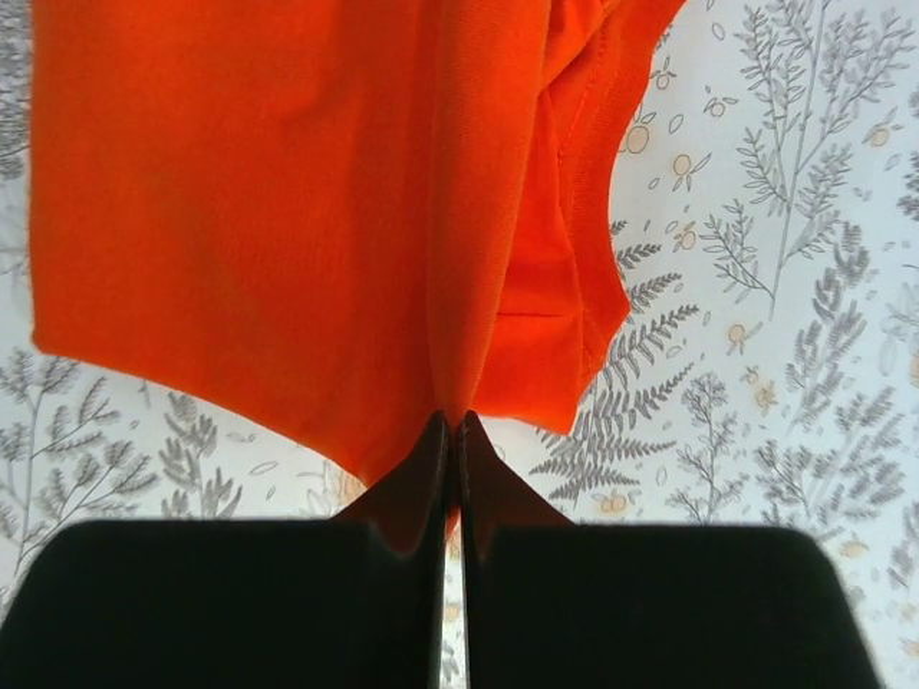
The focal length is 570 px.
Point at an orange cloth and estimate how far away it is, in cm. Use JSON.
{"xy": [320, 214], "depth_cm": 18.1}
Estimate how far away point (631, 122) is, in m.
0.237
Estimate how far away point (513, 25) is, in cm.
13.9
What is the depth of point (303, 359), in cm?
19.4
